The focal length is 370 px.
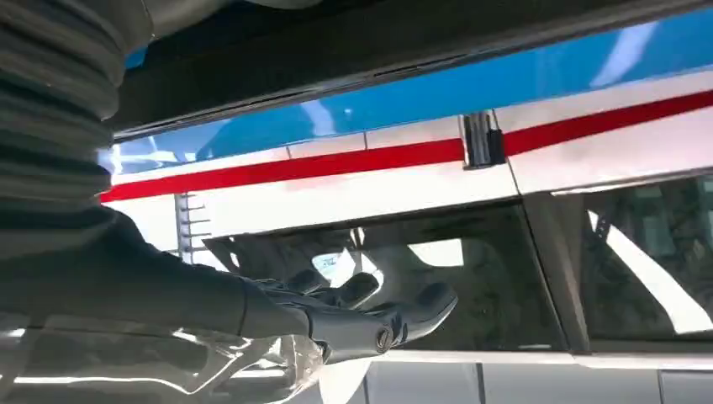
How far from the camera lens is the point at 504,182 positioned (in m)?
0.85

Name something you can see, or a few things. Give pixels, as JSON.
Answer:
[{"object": "black plate", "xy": [379, 43]}]

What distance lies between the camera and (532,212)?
2.836ft
